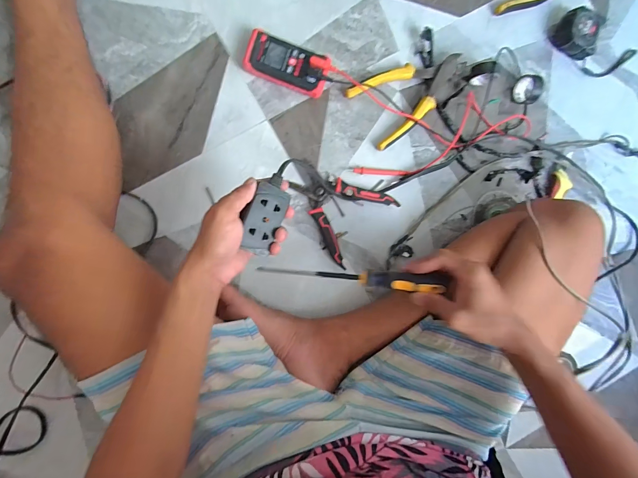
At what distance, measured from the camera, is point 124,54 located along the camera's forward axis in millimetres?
465

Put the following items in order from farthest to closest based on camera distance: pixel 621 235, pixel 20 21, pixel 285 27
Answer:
pixel 621 235, pixel 285 27, pixel 20 21

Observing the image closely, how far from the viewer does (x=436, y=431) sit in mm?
369

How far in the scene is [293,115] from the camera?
49.5 centimetres

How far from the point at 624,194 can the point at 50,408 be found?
1.00 meters

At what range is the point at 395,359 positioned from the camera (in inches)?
16.62

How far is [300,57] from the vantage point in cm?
46.7

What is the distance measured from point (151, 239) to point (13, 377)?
0.24m

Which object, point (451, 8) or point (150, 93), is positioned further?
point (451, 8)

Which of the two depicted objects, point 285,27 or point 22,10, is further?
point 285,27

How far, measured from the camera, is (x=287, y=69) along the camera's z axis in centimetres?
46.7

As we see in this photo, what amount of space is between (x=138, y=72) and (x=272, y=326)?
0.42 m

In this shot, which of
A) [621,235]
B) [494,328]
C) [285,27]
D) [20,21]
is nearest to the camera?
[494,328]

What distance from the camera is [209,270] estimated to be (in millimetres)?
315

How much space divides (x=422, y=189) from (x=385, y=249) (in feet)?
0.38

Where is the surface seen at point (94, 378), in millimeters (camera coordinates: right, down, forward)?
(-237, 147, 337)

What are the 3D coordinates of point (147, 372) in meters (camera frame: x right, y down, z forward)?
(-0.157, 0.122, 0.293)

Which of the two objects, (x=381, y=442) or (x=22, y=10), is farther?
(x=22, y=10)

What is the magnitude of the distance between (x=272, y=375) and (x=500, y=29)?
65.1 centimetres

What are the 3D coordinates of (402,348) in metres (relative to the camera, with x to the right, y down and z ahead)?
(0.111, 0.146, 0.426)

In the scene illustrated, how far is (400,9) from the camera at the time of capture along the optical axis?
512mm

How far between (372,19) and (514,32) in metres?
0.25

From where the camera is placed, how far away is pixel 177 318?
0.30 metres
